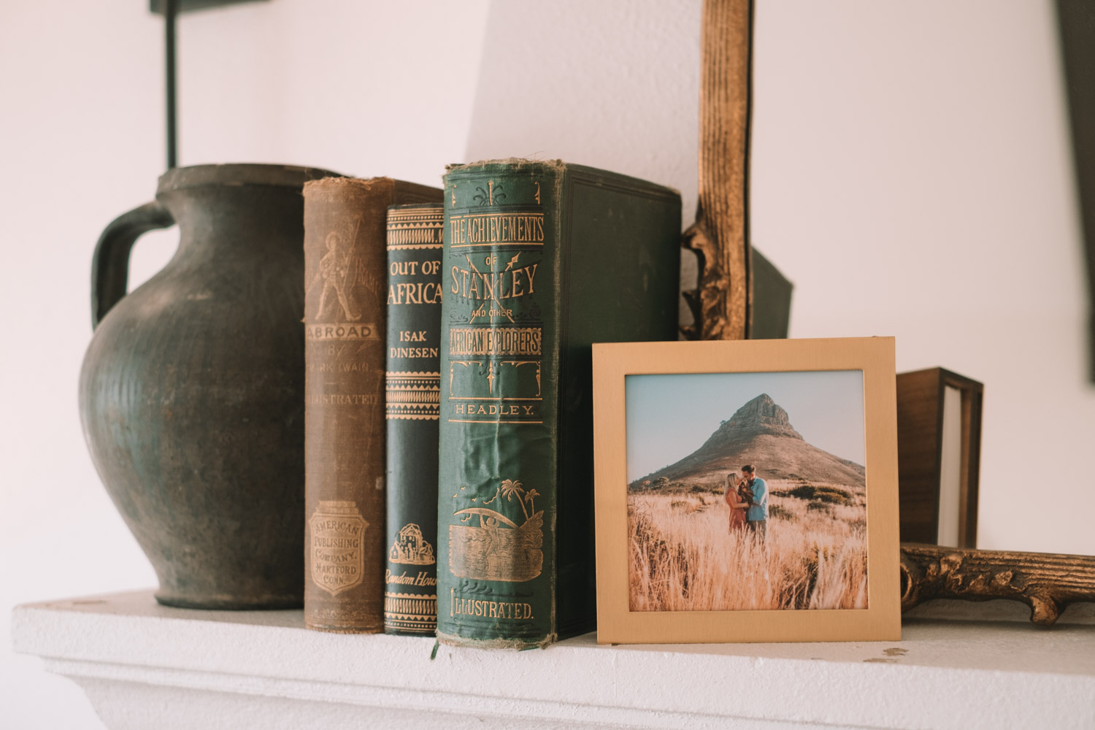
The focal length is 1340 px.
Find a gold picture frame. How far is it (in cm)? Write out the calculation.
Location: (873, 493)
Edges: (595, 490), (897, 495)
Size in the image = √((897 − 595)² + (495 − 490)²) = 302 px
True size ≈ 14.1 cm
Depth = focal length × true size ÷ size in the image = 1340 × 14.1 ÷ 302 = 62.6 cm
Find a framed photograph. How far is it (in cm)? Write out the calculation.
Location: (747, 490)
Edges: (593, 433), (898, 550)
Size in the image = √((898 − 593)² + (550 − 433)²) = 327 px
True size ≈ 15.2 cm
Depth = focal length × true size ÷ size in the image = 1340 × 15.2 ÷ 327 = 62.3 cm
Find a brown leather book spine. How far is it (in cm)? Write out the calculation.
Location: (347, 397)
Edges: (341, 631), (350, 181)
Size in the image = √((350 − 341)² + (631 − 181)²) = 450 px
True size ≈ 22.5 cm
Depth = focal length × true size ÷ size in the image = 1340 × 22.5 ÷ 450 = 67.0 cm
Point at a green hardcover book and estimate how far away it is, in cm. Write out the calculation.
Location: (536, 383)
Edges: (496, 646), (569, 166)
Size in the image = √((569 − 496)² + (646 − 166)²) = 486 px
True size ≈ 22.5 cm
Depth = focal length × true size ÷ size in the image = 1340 × 22.5 ÷ 486 = 62.0 cm
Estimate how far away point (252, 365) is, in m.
0.72
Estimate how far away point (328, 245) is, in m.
0.68
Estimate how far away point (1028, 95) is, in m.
0.70
